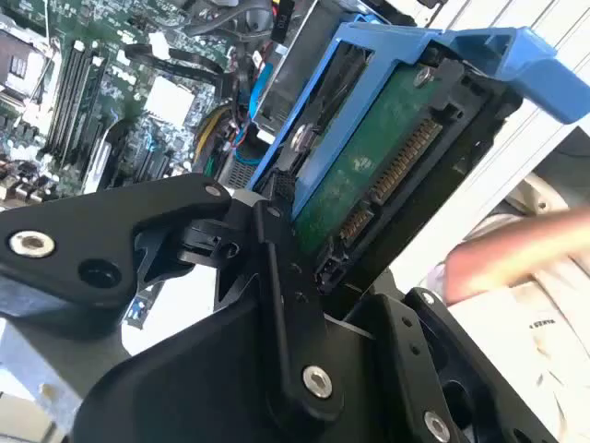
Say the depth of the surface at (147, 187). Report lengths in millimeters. About 93 millimeters.
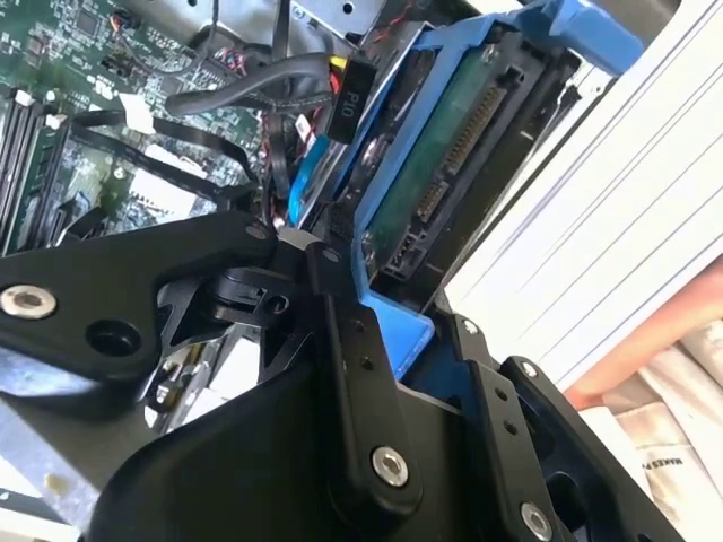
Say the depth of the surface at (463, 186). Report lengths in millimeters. About 111 millimeters.
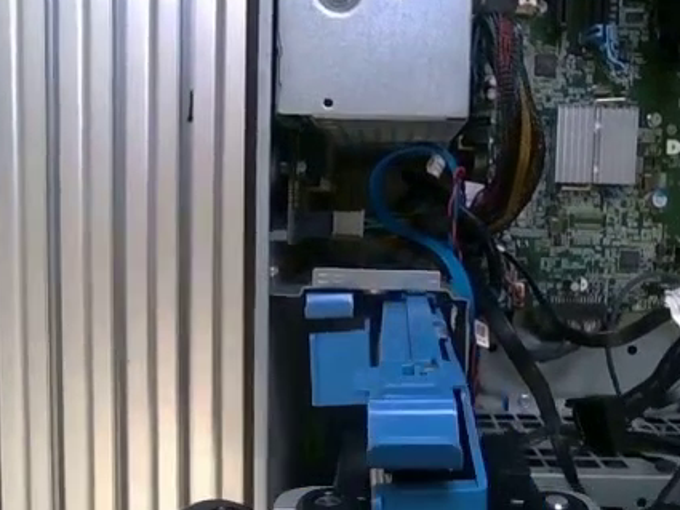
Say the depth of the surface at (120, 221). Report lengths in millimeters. About 388 millimeters.
